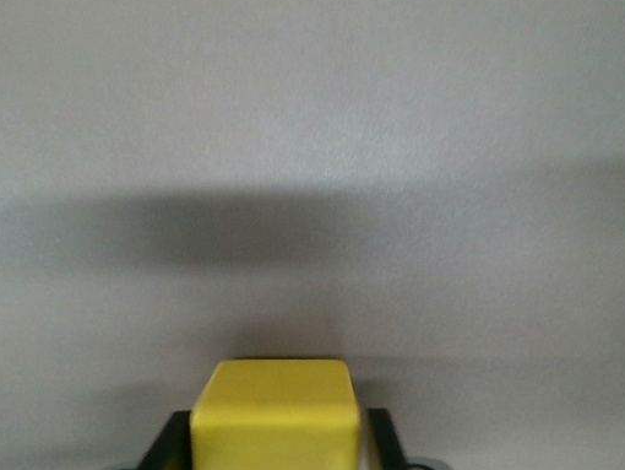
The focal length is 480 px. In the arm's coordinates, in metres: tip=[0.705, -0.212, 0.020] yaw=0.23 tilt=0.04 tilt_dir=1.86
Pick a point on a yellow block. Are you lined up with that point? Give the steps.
Yellow block: pixel (272, 453)
Going straight down, the gripper lands at: (280, 431)
Error right in the image ≈ -0.001 m
Error up in the image ≈ 0.006 m (measured in the arm's xy plane; from this camera angle, the point appears below the landing spot)
Image right, in the arm's axes = (cos(yaw), sin(yaw)) = (cos(0.23), sin(0.23)) = (0.974, 0.228)
Image up, in the arm's axes = (-sin(yaw), cos(yaw)) = (-0.228, 0.974)
Move = error right × image right + error up × image up = -0.001 × (0.974, 0.228) + 0.006 × (-0.228, 0.974) = (-0.002, 0.006) m
New position = tip + move = (0.705, -0.212) + (-0.002, 0.006) = (0.703, -0.206) m
Length of the move = √((-0.002)² + 0.006²) = 0.006 m
Lined up (within 0.02 m)? 0.006 < 0.02, so yes
